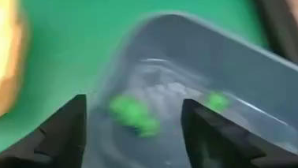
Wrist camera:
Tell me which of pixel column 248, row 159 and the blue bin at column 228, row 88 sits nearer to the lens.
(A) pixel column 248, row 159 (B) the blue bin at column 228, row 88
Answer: A
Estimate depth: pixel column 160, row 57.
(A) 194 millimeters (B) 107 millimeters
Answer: A
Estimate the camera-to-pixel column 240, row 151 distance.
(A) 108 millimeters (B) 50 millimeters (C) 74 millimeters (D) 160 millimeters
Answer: C
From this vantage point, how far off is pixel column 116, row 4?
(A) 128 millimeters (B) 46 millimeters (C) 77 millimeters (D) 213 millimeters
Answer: D
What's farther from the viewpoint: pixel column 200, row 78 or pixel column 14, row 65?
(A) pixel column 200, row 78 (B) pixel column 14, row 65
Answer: A
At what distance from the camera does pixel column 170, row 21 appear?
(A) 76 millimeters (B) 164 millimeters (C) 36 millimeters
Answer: B
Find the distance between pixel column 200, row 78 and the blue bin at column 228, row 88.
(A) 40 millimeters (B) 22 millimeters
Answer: B
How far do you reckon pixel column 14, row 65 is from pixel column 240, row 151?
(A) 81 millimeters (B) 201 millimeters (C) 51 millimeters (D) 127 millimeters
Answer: D
